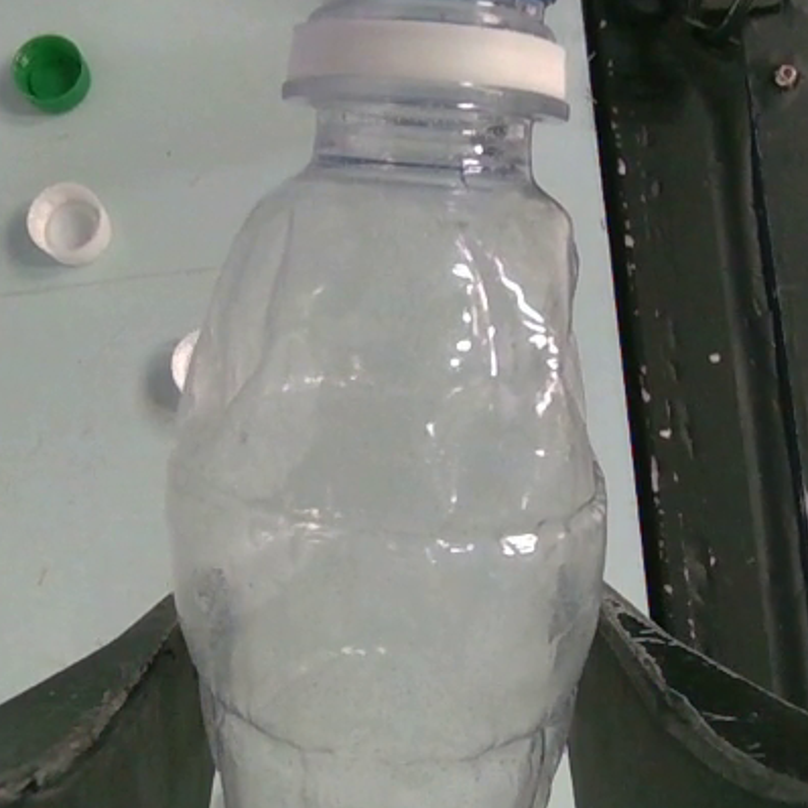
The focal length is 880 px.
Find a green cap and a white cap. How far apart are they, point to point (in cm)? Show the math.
Green cap: at (51, 76), depth: about 37.3 cm
White cap: at (346, 45), depth: about 8.6 cm
Difference across the image: about 19.8 cm
Depth difference = 37.3 - 8.6 = 28.7 cm
Straight-line distance = sqrt(difference across the image^2 + depth difference^2) = sqrt(19.8^2 + 28.7^2) = 34.9 cm
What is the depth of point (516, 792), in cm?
9.7
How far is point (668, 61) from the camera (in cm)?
37.8
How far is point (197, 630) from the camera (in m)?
0.10
